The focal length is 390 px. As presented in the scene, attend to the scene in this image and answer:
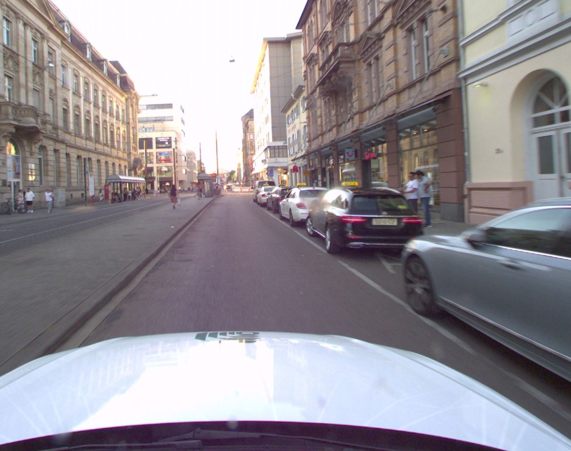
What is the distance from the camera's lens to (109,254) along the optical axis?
25.6 ft

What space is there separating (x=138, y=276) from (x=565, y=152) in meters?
9.82

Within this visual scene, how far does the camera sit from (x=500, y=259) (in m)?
3.66

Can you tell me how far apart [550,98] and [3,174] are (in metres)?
29.7

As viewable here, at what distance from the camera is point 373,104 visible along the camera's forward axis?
19.3m

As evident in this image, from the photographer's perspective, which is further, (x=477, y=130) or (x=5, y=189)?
(x=5, y=189)

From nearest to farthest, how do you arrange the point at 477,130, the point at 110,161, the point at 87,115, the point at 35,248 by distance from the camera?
the point at 35,248, the point at 477,130, the point at 87,115, the point at 110,161

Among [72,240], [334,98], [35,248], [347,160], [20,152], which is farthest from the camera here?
[20,152]

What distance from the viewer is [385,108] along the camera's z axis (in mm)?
18158

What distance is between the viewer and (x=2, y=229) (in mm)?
15177

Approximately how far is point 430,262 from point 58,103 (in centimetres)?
3949

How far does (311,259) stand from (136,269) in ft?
11.8

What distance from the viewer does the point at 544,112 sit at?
410 inches

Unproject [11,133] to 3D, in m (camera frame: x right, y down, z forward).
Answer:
(-19.09, -6.22, 24.10)

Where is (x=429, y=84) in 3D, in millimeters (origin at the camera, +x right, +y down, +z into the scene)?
(4993, -5028, 14564)

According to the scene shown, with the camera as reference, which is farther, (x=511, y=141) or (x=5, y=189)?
(x=5, y=189)

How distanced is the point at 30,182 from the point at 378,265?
99.5ft

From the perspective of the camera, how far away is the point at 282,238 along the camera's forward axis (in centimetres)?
1153

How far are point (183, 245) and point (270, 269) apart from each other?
3.62 metres

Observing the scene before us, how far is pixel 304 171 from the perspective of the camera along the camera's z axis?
112ft

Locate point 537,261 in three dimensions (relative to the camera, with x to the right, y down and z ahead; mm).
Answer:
(1846, 239, 3355)

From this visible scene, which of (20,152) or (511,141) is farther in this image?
(20,152)

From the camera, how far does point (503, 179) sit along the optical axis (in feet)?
37.3
